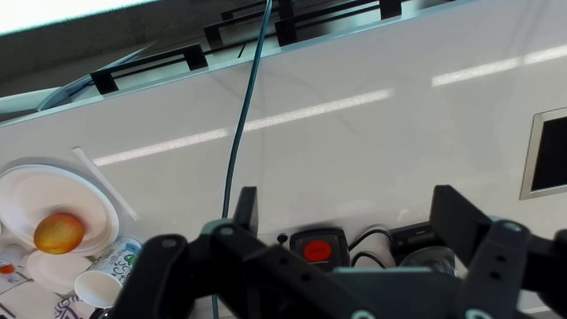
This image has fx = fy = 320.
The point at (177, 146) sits 22.5 inches from the camera.
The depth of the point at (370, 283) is 3.6 inches.
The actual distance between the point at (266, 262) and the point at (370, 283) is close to 1.2 inches.
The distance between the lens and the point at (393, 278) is 3.7 inches.
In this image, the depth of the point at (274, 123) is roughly 21.8 inches.
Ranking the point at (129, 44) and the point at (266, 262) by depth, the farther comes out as the point at (129, 44).
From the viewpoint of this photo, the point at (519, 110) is 21.6 inches away.
